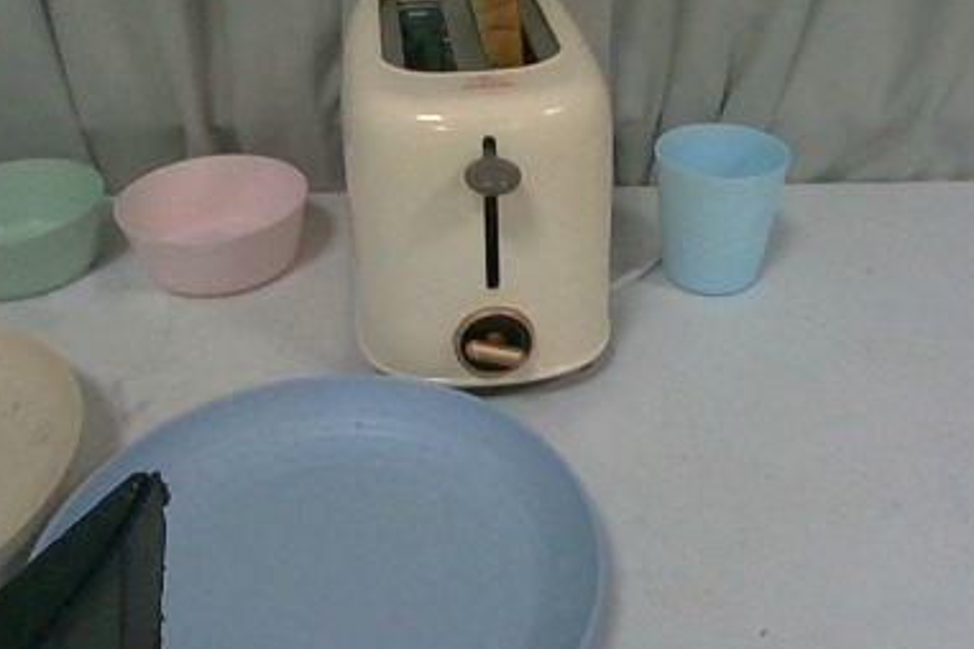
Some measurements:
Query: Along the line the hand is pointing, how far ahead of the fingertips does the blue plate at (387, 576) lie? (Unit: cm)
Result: 22.1 centimetres
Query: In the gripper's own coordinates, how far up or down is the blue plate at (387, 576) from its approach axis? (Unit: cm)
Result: down by 25.8 centimetres
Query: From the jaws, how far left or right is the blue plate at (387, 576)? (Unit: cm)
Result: left by 3.9 centimetres
